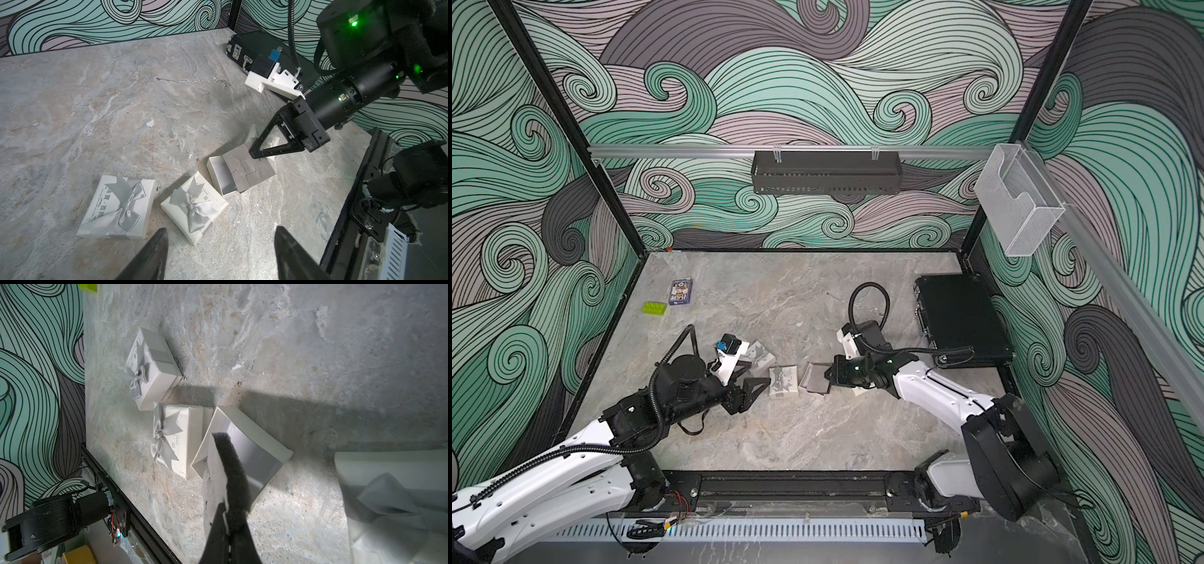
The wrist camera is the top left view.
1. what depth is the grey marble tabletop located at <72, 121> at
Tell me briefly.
The camera sees the grey marble tabletop located at <72, 121> at a depth of 29.9 cm.
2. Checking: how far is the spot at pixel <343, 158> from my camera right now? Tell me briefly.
The distance from the camera to the spot at pixel <343, 158> is 42.7 cm.
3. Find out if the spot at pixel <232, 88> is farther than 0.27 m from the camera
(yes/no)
yes
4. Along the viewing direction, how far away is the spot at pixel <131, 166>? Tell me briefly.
In this image, the depth of the spot at pixel <131, 166> is roughly 28.0 cm.
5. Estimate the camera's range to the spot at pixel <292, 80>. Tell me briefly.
The distance between the lens and the spot at pixel <292, 80> is 24.1 cm.
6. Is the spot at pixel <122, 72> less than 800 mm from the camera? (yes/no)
yes
